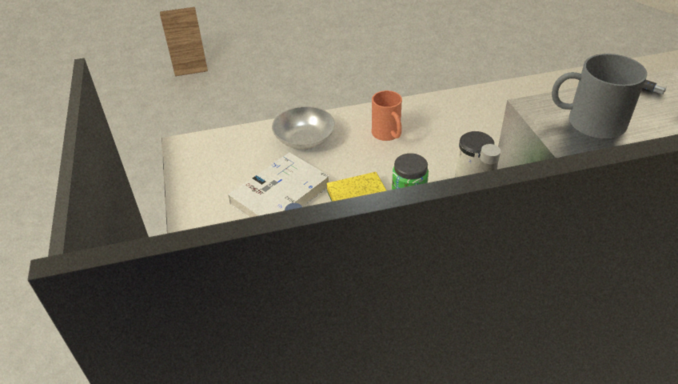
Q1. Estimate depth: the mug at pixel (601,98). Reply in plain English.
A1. Maybe 0.893 m.

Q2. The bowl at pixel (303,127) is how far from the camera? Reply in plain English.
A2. Close to 1.392 m.

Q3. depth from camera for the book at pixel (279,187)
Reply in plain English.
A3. Roughly 1.210 m.

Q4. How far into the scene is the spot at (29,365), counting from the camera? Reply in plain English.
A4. Around 1.961 m.

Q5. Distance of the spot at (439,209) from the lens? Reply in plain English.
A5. Its depth is about 0.498 m.

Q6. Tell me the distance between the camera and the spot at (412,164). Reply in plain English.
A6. The depth is 1.133 m.

